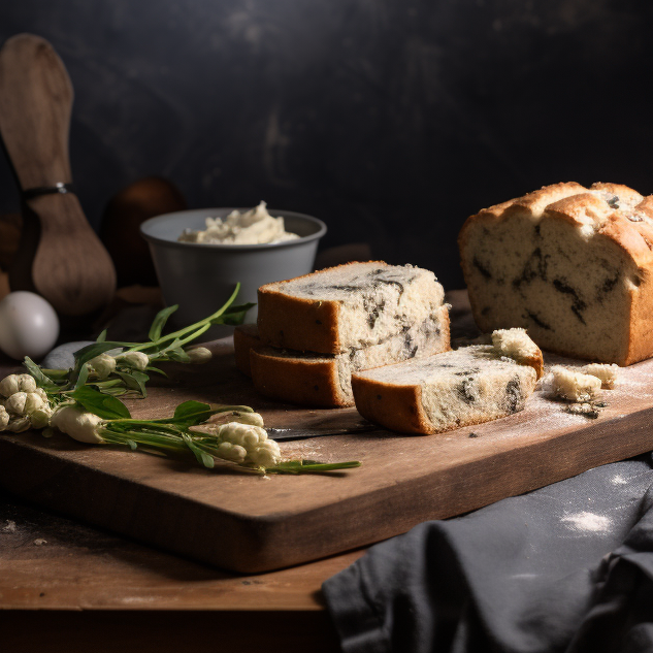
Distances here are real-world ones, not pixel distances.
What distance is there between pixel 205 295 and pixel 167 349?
1.44 feet

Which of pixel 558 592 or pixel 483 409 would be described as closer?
pixel 558 592

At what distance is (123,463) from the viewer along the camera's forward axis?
6.64ft

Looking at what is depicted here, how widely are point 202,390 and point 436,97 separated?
2200 millimetres

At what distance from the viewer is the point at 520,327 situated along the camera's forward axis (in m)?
2.71

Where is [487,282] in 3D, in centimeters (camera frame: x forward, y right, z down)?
(278, 39, -11)

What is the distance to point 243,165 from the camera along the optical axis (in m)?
4.40

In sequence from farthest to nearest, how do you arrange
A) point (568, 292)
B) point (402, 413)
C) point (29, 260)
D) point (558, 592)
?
point (29, 260), point (568, 292), point (402, 413), point (558, 592)

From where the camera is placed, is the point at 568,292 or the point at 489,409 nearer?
the point at 489,409

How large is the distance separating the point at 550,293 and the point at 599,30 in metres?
1.89

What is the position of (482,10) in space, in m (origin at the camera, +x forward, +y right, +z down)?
(4.24, 0.58, -1.17)

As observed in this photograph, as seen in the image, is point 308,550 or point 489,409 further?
point 489,409

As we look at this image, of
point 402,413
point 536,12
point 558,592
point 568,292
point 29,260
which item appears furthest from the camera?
point 536,12

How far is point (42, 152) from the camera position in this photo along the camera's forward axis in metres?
3.20

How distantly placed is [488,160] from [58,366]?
2.21 meters

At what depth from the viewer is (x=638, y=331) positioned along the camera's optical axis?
2519 mm

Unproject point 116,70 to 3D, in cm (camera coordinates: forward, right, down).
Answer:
(423, -77, -94)

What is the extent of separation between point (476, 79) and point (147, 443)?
104 inches

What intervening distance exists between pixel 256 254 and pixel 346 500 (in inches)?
45.9

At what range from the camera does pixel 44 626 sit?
5.64ft

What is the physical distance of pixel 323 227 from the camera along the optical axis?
3048 mm

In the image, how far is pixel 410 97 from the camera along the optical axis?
170 inches

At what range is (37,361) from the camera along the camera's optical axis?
9.73ft
